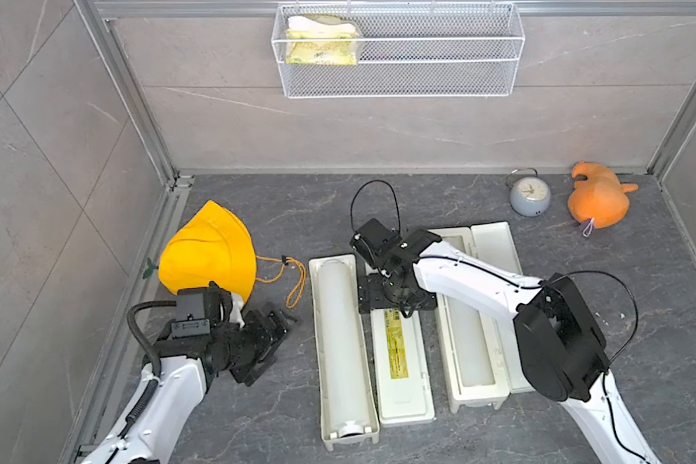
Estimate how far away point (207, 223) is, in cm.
112.0
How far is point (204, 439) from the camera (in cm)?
84.7
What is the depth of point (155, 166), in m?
1.219
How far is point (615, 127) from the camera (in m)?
1.175
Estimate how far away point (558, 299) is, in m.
0.598
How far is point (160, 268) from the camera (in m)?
1.029
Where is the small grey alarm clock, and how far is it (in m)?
(529, 195), 1.132 m
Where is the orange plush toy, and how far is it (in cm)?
(600, 198), 107.7 cm
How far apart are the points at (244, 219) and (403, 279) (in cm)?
52.5
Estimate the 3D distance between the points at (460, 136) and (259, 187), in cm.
48.5
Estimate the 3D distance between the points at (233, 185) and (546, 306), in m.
0.835
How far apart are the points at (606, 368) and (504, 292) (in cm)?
15.5
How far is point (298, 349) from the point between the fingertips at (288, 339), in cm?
7.9
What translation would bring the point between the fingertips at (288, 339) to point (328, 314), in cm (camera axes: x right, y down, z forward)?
6.3, -3.2, 5.2
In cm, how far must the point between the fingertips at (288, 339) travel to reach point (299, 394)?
10.4
